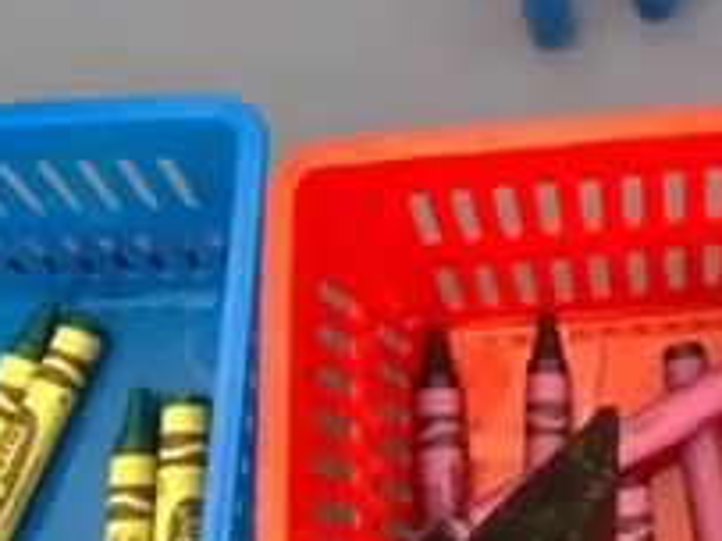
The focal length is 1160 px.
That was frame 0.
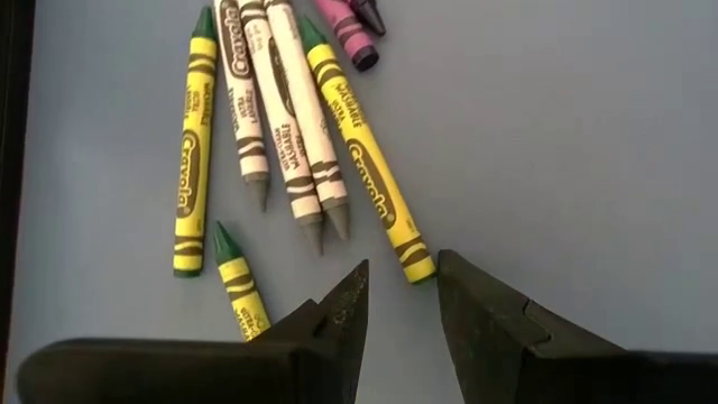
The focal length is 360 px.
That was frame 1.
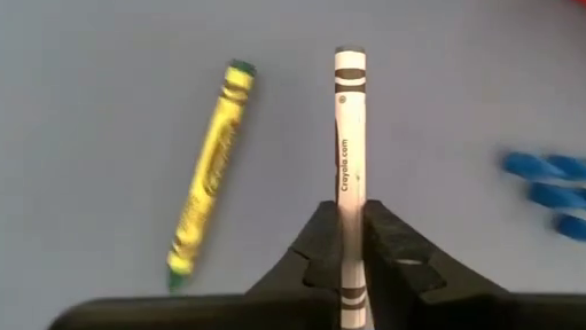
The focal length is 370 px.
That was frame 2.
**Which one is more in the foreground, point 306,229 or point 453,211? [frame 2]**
Point 306,229

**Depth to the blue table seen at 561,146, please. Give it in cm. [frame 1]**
10.5 cm

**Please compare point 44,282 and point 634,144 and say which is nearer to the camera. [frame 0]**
Point 634,144

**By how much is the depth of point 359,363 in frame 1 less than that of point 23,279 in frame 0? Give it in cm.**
16.4 cm

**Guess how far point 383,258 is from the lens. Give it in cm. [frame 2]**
7.7 cm

